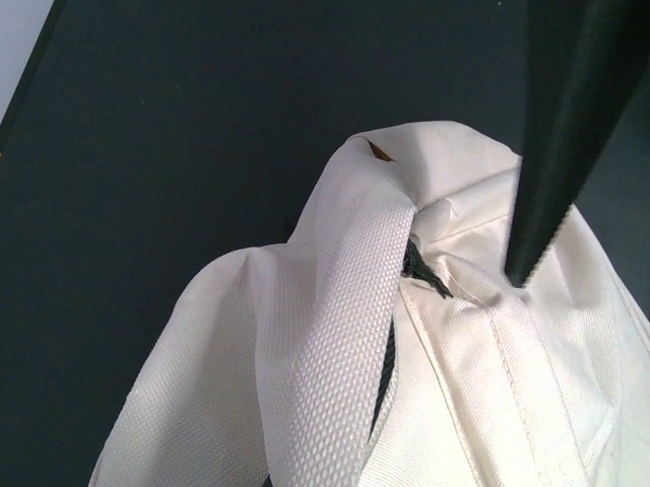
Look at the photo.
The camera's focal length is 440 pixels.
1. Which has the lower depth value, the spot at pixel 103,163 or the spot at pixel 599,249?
The spot at pixel 599,249.
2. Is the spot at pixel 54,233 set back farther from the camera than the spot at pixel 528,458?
Yes.
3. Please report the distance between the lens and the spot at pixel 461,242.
0.324 m.
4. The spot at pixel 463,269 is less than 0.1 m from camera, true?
No.
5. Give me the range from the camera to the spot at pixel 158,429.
0.114 m.
